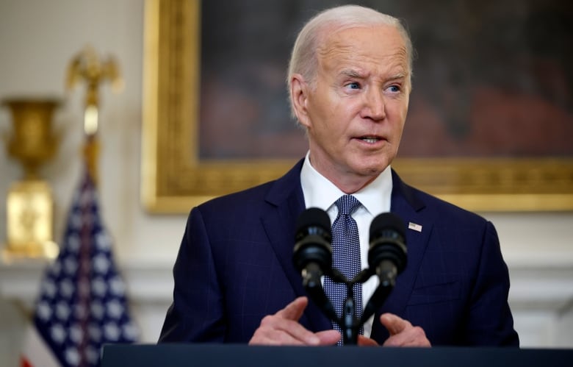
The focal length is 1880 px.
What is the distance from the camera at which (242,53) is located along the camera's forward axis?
1183 centimetres

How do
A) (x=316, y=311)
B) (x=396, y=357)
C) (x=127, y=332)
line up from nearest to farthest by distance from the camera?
(x=396, y=357) → (x=316, y=311) → (x=127, y=332)

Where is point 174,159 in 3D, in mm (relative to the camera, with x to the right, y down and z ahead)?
(-702, -152, 11781)

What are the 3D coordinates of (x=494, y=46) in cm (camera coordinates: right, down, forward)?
(129, -85, 1169)

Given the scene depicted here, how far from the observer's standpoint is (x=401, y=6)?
11.7 m

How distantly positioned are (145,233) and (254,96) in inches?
43.3

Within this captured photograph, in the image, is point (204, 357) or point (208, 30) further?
point (208, 30)

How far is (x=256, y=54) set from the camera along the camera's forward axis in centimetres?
1183

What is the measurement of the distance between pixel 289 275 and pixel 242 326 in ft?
0.73

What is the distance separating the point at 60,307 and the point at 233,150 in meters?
1.59

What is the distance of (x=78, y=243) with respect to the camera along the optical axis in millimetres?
11039

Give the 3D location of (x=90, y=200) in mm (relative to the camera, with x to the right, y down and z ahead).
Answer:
(-1155, 100, 11094)

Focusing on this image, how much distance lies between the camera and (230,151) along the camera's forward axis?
11.8 meters

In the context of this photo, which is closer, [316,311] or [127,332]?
[316,311]

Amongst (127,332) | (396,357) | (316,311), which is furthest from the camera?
(127,332)

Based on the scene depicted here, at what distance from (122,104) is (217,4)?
89cm

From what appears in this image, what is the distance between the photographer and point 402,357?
3.54 m

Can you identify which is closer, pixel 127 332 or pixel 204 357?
pixel 204 357

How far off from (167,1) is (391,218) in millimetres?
7999

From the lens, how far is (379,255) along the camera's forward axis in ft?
12.6

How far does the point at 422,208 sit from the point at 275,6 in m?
6.26

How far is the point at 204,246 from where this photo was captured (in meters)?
5.46

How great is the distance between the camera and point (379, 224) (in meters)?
3.90
